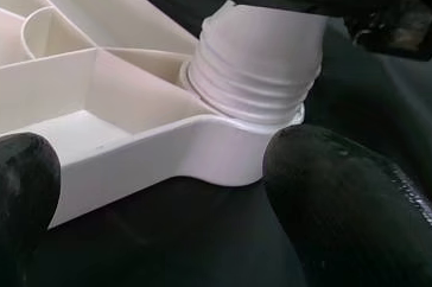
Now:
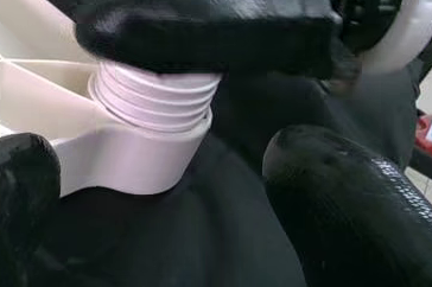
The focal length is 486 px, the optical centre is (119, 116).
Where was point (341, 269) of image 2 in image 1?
on the gripper
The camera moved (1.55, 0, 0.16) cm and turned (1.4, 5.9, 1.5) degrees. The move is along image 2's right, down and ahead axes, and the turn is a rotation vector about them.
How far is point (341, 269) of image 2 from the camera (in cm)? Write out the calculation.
Match in image 1: it moves with the camera, so can't triangulate
Depth: about 7.1 cm
